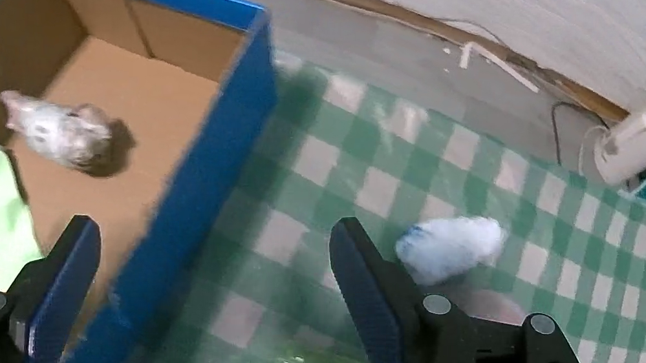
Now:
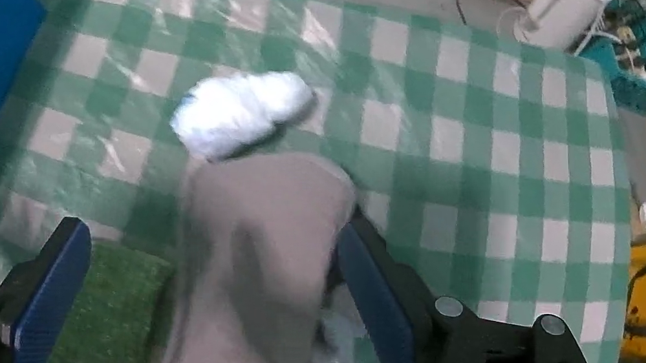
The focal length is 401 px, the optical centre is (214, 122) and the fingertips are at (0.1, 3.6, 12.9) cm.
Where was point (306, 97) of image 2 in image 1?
[499, 241]
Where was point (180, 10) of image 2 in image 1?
[403, 133]
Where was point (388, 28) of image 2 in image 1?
[553, 182]
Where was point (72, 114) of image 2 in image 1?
[299, 220]
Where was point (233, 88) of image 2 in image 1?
[458, 229]
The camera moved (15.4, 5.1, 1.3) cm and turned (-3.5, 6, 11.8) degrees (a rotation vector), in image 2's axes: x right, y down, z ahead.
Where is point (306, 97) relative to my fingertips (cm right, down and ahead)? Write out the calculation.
In image 1: (499, 241)
Lens distortion: too large to triangulate
Depth ≈ 26.8 cm
Right of the camera ≈ 6.3 cm
Down from the camera ≈ -1.7 cm
Offset = (right, down, depth) − fingertips = (6.3, -1.7, 26.8) − (0.1, 3.6, 12.9) = (6.2, -5.3, 13.9) cm
If I closed now, would that point be between the fingertips? no
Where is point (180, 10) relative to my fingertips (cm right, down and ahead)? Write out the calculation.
In image 1: (403, 133)
Lens distortion: too large to triangulate
Depth ≈ 31.6 cm
Right of the camera ≈ -2.8 cm
Down from the camera ≈ -9.1 cm
Offset = (right, down, depth) − fingertips = (-2.8, -9.1, 31.6) − (0.1, 3.6, 12.9) = (-2.9, -12.7, 18.7) cm
If I closed now, would that point be between the fingertips? no
